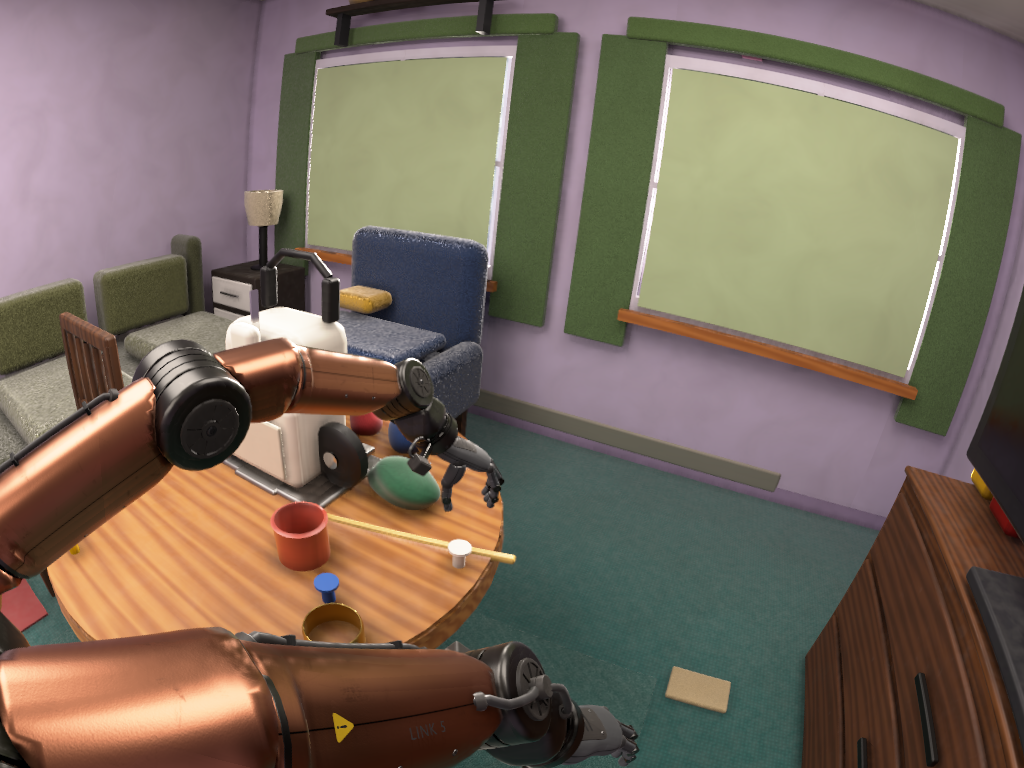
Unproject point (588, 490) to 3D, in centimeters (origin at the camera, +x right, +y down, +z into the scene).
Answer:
(38.1, 53.0, 257.0)

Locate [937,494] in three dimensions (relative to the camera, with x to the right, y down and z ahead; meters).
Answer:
(1.193, 0.310, 1.120)

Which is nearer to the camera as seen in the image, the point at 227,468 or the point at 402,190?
the point at 227,468

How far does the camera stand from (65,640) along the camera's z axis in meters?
1.206

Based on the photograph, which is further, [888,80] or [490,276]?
[490,276]

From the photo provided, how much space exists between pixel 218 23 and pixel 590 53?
256.6 cm

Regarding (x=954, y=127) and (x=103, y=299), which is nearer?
(x=954, y=127)

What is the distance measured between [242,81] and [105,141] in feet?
3.816

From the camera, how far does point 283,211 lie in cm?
325.1

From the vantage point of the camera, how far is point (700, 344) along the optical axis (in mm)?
2510

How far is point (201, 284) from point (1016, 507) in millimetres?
3919

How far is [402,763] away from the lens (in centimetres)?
17.4

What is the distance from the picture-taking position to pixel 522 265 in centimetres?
269.2

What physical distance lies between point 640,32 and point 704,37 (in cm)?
30.1

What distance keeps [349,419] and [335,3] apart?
2.906 m

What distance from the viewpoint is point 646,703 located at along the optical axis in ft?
4.706

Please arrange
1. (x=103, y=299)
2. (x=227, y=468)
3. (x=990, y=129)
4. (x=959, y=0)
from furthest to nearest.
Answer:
(x=103, y=299) → (x=990, y=129) → (x=959, y=0) → (x=227, y=468)

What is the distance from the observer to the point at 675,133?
7.051ft

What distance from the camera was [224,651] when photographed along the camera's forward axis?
0.133 m

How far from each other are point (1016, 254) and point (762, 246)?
53.93 inches

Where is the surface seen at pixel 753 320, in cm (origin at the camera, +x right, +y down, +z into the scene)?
(113.2, -29.8, 228.6)

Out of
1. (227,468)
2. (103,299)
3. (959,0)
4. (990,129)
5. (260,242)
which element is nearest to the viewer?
(227,468)

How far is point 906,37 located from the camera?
1.566 m
